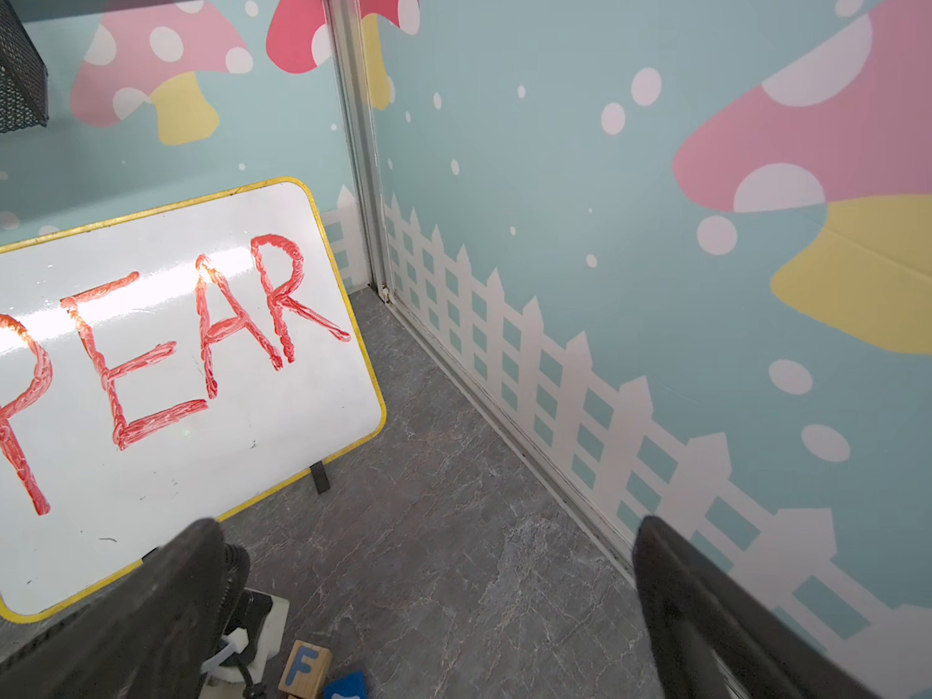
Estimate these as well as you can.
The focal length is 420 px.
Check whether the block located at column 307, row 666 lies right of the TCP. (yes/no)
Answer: no
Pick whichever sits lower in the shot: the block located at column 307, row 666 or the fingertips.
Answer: the block located at column 307, row 666
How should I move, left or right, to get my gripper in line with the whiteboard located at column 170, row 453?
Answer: left
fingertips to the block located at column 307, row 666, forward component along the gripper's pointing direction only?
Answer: around 4.5 in
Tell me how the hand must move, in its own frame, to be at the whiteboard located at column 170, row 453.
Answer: left: 9.6 in / down: 7.8 in / forward: 9.1 in
